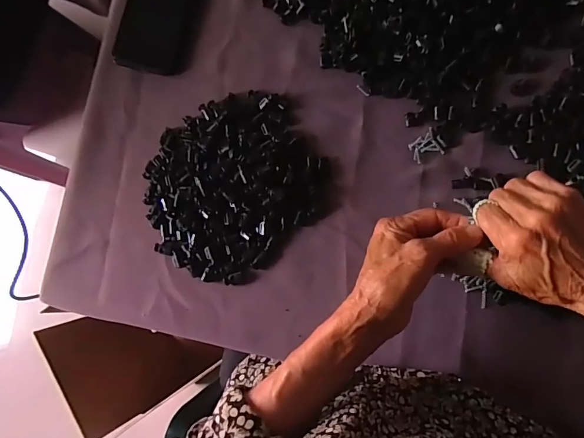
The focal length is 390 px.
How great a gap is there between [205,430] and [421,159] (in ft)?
0.989

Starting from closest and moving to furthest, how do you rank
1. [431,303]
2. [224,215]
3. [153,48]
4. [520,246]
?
[520,246]
[431,303]
[224,215]
[153,48]

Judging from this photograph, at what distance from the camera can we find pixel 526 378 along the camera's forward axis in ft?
1.119

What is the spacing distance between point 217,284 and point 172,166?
0.441ft

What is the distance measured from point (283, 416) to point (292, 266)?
5.97 inches

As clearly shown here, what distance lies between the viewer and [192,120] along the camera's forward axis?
440 millimetres

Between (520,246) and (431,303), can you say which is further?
(431,303)

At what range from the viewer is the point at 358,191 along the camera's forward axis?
1.291 feet

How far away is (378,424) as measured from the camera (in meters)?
0.285

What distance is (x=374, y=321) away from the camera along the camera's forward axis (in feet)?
0.920

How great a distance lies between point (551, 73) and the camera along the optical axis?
35.6cm

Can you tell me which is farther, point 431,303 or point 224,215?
point 224,215

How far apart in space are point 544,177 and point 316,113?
224mm

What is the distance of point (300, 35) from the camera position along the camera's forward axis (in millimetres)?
424

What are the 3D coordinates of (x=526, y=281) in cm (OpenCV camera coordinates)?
(17.0, 4.5, 27.0)

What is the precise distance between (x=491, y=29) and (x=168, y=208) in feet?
1.220

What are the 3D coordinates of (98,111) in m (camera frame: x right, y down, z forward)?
(-0.220, -0.123, 0.467)

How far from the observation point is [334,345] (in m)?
0.286

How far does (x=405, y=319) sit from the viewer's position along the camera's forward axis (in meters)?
0.295

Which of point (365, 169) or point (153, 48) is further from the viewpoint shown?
point (153, 48)

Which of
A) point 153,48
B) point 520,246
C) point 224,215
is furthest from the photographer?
point 153,48

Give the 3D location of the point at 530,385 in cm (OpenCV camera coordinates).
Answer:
(21.7, 15.2, 34.0)

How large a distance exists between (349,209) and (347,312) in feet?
0.445
